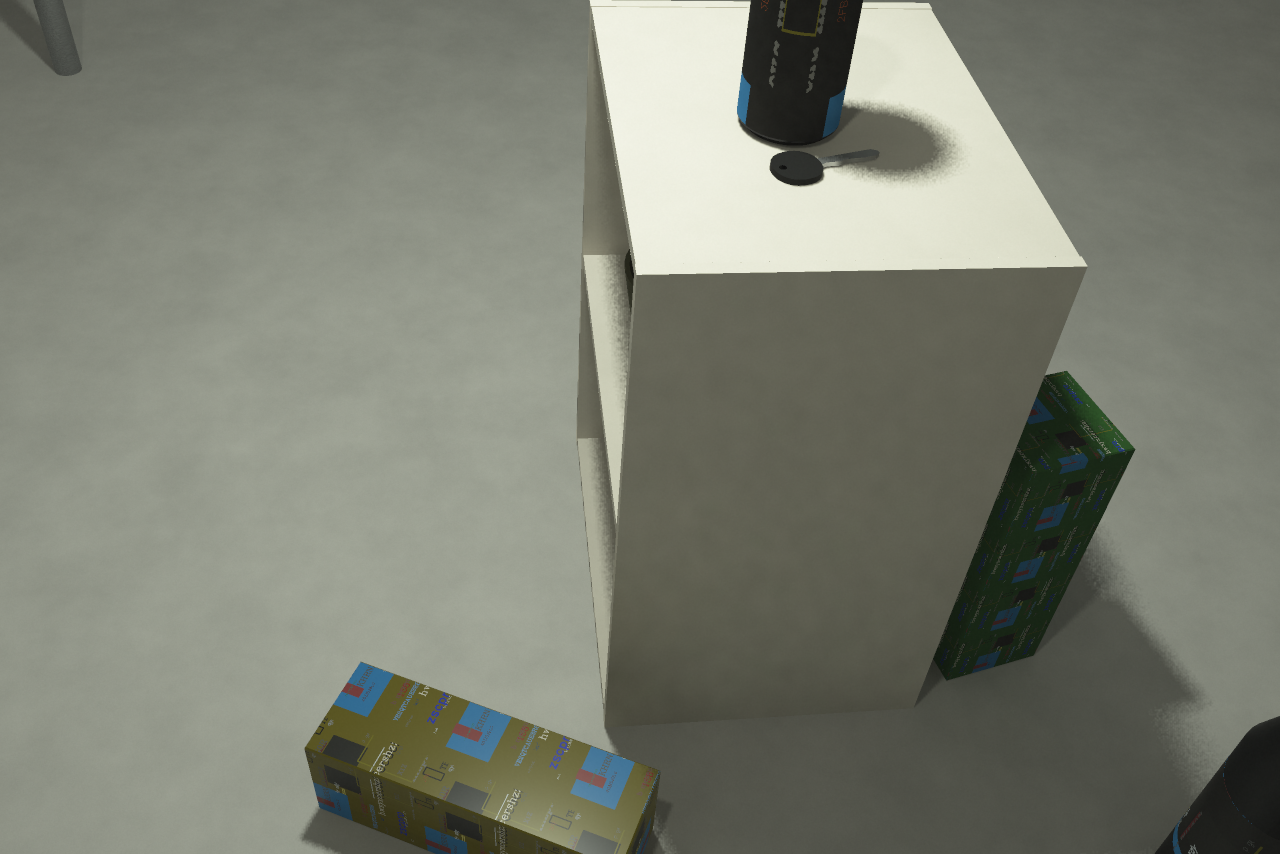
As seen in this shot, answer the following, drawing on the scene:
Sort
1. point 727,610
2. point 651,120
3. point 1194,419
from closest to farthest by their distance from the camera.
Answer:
point 651,120
point 727,610
point 1194,419

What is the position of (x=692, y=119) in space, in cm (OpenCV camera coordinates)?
(2.7, -15.9, 62.5)

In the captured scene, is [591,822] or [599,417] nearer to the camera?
[591,822]

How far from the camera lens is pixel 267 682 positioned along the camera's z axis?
2.603 feet

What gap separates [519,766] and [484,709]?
0.043m

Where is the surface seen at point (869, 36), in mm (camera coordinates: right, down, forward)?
(133, -227, 703)

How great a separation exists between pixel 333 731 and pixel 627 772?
17.0 centimetres

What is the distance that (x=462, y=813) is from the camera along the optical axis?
0.667 metres

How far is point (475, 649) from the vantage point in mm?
821

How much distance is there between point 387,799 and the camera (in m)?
0.690

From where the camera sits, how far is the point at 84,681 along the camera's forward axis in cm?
78.6

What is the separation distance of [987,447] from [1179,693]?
32.2 centimetres

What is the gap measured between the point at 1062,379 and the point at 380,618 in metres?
0.475

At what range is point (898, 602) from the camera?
0.721 metres

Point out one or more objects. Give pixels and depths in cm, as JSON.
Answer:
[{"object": "key", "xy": [811, 166], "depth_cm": 59.3}]

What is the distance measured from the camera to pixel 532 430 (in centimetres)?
97.4

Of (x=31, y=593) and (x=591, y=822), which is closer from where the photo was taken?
(x=591, y=822)

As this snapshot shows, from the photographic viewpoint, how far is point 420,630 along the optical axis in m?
0.830
